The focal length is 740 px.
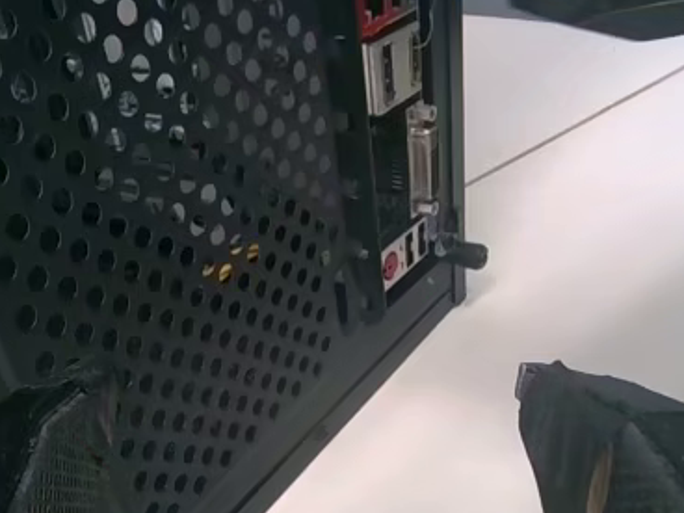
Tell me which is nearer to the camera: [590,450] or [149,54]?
[590,450]

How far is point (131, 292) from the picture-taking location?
0.482ft

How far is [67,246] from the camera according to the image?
0.132 metres

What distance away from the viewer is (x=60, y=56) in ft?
0.414

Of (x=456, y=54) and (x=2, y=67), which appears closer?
(x=2, y=67)

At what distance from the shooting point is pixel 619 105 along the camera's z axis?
0.415 m

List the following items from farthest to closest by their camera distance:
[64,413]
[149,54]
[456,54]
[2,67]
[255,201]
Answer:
[456,54], [255,201], [149,54], [2,67], [64,413]

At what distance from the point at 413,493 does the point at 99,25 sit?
0.147 m

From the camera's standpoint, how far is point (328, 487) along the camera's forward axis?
0.691 feet

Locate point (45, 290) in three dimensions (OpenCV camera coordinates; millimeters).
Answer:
(-54, 6, 129)

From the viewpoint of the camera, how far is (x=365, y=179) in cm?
20.9

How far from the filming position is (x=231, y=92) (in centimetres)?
16.3

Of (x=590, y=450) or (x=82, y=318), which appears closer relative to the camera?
(x=590, y=450)

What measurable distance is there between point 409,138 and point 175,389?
109mm

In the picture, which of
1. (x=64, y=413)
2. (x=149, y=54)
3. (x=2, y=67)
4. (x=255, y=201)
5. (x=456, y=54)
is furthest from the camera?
(x=456, y=54)

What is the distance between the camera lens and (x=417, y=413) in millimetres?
234

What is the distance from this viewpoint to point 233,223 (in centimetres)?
17.0

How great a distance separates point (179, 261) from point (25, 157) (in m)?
0.044

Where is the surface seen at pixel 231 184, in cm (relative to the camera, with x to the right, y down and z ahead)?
(-2.5, -1.6, 16.7)

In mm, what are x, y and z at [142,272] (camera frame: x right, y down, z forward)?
(-41, 3, 149)

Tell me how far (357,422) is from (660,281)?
12.7cm

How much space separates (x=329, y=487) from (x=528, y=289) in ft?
0.389
